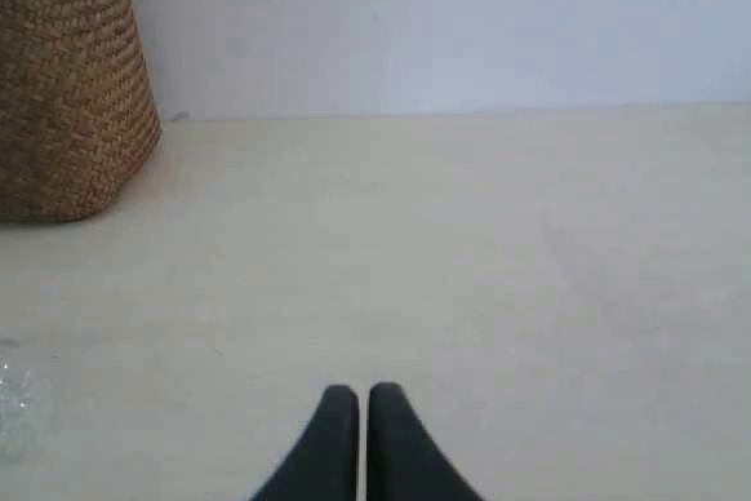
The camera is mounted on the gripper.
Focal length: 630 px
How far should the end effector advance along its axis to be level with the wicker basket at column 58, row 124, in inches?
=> 15.1 inches
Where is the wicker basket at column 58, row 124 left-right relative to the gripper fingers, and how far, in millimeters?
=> 226 millimeters left
